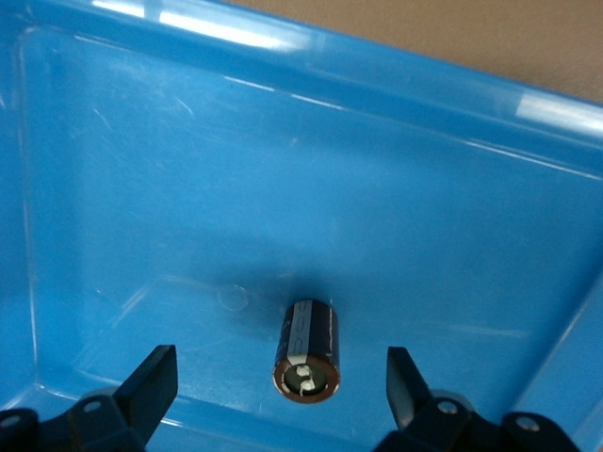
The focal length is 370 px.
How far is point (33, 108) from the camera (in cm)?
16.4
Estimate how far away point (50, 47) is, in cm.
15.4
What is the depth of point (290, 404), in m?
0.222
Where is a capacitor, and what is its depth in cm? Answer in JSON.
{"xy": [306, 377], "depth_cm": 15.9}
